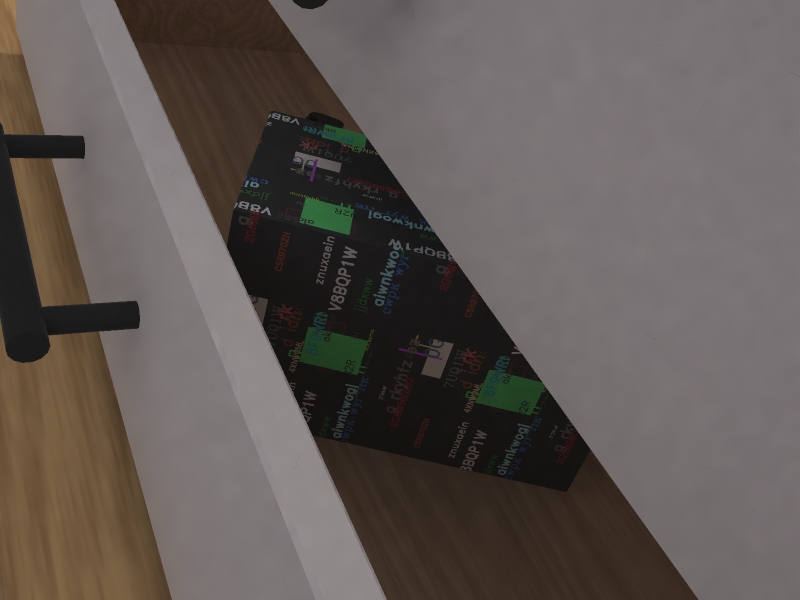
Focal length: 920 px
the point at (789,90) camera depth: 13.3 centimeters
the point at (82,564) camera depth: 25.9 centimeters
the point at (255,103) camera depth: 47.5 centimeters
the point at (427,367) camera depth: 28.2 centimeters
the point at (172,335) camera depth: 22.6 centimeters
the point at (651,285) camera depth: 16.0 centimeters
